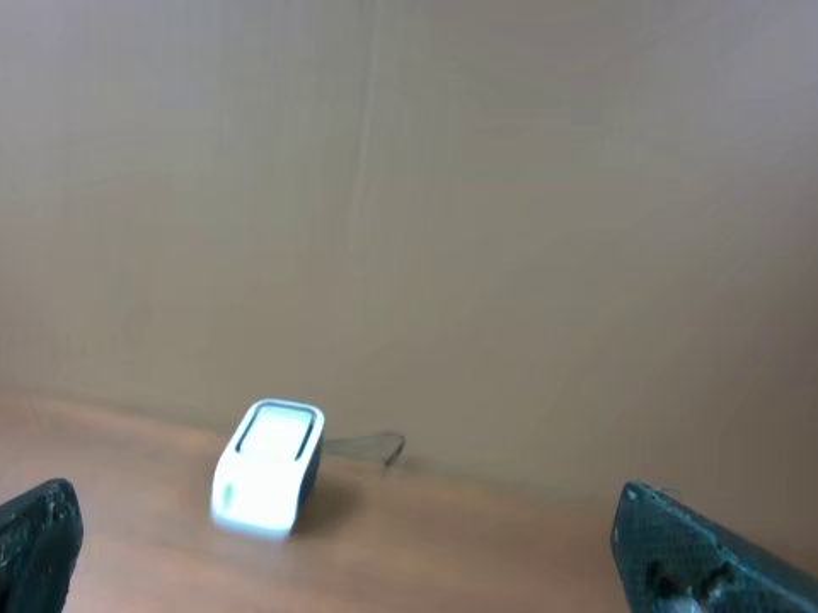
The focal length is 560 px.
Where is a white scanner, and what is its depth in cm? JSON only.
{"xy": [268, 467], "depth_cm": 54.6}
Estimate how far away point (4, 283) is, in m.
0.81
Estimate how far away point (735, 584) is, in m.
0.07
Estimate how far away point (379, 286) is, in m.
0.66
